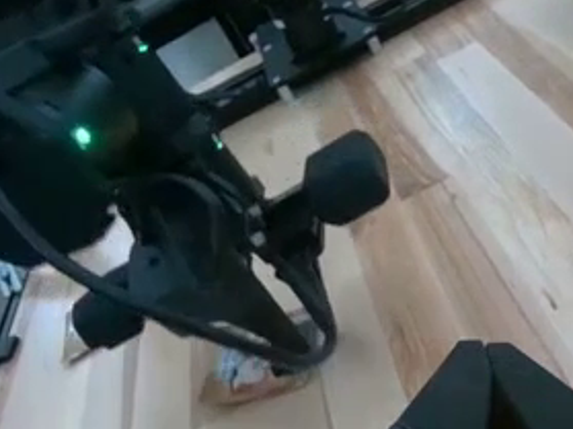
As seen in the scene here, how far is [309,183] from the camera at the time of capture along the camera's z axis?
35.1cm

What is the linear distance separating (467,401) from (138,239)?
28.1 cm

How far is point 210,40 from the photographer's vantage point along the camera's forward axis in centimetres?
105.9

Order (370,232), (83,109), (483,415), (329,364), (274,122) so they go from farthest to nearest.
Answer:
(274,122) → (370,232) → (329,364) → (83,109) → (483,415)

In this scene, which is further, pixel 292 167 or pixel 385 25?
pixel 385 25

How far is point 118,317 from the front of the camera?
0.383 meters

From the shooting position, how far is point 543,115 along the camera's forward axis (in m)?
0.473

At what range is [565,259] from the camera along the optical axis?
35.9 cm

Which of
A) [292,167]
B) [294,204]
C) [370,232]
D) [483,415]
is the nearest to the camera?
[483,415]

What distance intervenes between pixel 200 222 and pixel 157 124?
0.052m

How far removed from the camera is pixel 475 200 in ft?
1.448

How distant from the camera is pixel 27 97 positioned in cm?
27.6

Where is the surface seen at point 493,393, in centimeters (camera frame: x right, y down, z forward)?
(2.7, 2.3, 8.3)

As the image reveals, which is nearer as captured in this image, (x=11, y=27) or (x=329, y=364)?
(x=11, y=27)

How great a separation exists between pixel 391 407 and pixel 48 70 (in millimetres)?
225

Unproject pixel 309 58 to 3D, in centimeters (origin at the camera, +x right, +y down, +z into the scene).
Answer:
(2.7, -16.4, 72.4)

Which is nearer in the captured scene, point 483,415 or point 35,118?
point 483,415

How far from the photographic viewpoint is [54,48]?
0.968 feet

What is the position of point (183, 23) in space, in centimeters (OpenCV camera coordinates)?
(-15.2, -29.6, 110.8)

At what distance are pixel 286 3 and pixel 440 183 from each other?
30.7 cm

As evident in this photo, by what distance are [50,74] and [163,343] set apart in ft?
0.844

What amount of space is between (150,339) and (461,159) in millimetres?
265

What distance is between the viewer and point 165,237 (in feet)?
1.082
